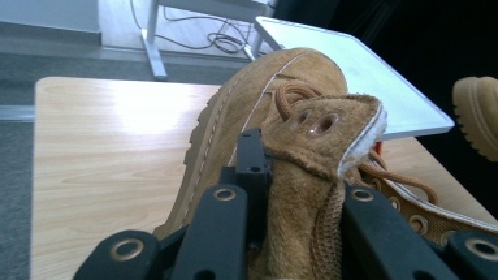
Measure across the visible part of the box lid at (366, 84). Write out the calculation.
Actual span ~ 27.1 cm
Edge pixels: (291, 22), (425, 134)
Apparent span = sqrt((425 - 291)**2 + (134 - 22)**2) = 175 px
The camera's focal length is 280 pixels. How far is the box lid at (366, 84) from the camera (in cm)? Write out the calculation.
Depth = focal length * actual span / apparent span = 280 * 27.1 / 175 = 43.4 cm
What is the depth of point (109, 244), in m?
0.060
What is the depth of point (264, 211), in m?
0.084
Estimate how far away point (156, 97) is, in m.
0.479
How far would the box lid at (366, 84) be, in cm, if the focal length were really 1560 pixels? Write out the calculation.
Depth = focal length * actual span / apparent span = 1560 * 27.1 / 175 = 241.6 cm
